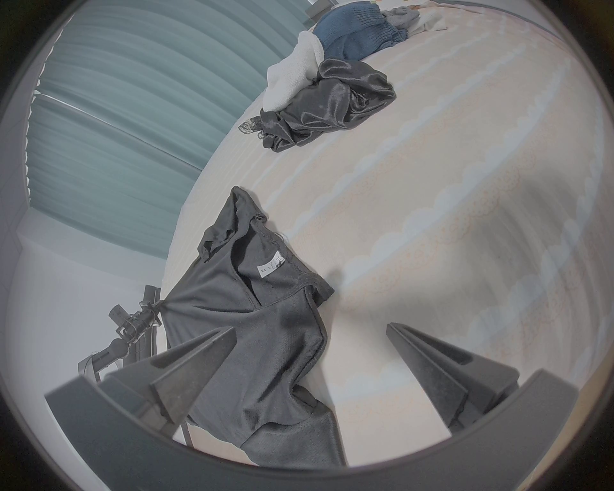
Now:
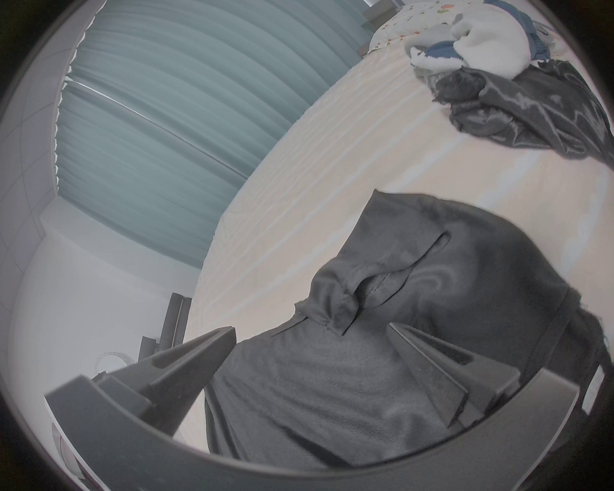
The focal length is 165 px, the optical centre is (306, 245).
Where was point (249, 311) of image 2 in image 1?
[190, 260]
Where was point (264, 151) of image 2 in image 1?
[213, 144]
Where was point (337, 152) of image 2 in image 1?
[234, 159]
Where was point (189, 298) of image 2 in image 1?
[159, 288]
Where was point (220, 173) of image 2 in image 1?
[177, 167]
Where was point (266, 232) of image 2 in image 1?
[201, 214]
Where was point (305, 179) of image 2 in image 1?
[220, 177]
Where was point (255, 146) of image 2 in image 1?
[206, 140]
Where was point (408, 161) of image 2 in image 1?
[246, 167]
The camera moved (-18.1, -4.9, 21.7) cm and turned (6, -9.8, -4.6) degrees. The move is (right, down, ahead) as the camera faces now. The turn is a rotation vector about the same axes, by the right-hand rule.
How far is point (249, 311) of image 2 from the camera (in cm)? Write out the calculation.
Match in image 1: (190, 260)
Lens distortion: too large to triangulate
Depth ~ 28.1 cm
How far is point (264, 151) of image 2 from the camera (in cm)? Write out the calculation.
Match in image 1: (213, 144)
Lens distortion: too large to triangulate
Depth ~ 121.6 cm
